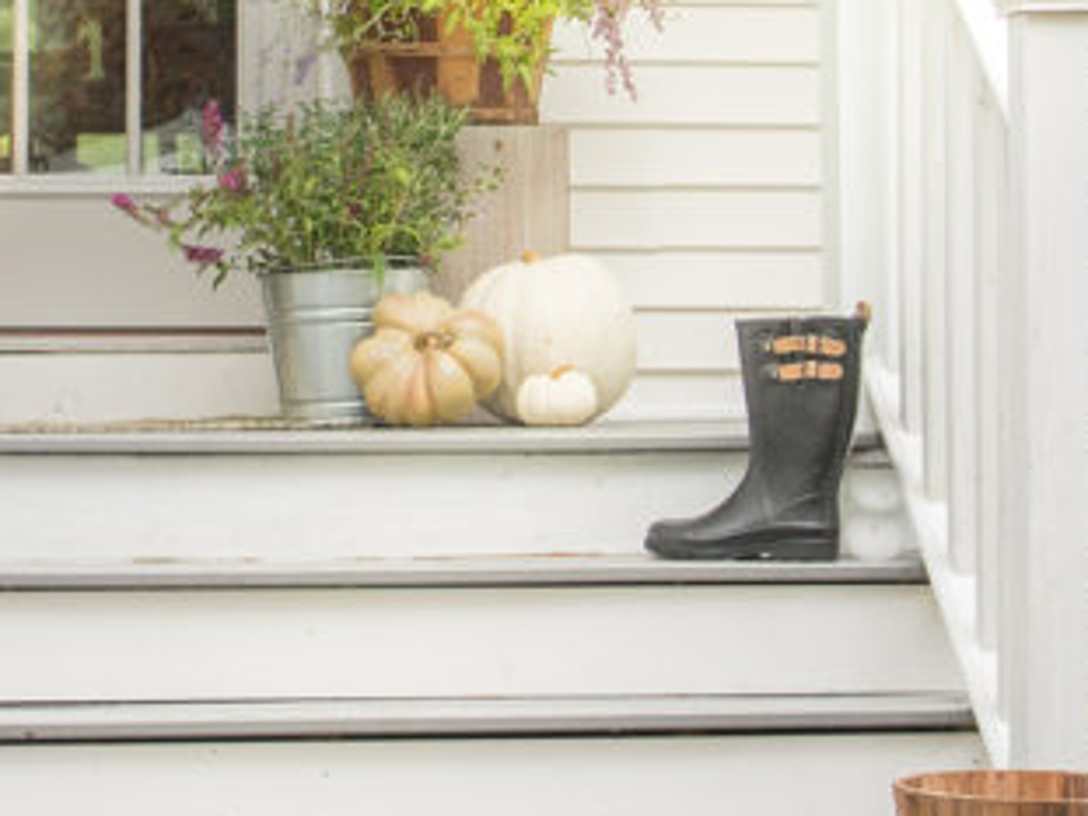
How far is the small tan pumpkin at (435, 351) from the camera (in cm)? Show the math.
Opposite edges: (349, 360), (502, 359)
Physical size ≈ 21.6 cm
Apparent size = √((502 − 349)² + (360 − 359)²) = 153 px
Focal length ≈ 3500 px
Distance from the camera = focal length × physical size ÷ apparent size = 3500 × 21.6 ÷ 153 = 494.1 cm
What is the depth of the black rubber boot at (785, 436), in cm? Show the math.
Opposite edges: (756, 317), (756, 562)
Physical size ≈ 31.7 cm
Apparent size = 562 − 317 = 245 px
Distance from the camera = focal length × physical size ÷ apparent size = 3500 × 31.7 ÷ 245 = 452.9 cm
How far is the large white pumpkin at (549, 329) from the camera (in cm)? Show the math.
Opposite edges: (550, 254), (549, 429)
Physical size ≈ 25.4 cm
Apparent size = √((550 − 549)² + (429 − 254)²) = 175 px
Distance from the camera = focal length × physical size ÷ apparent size = 3500 × 25.4 ÷ 175 = 508.0 cm
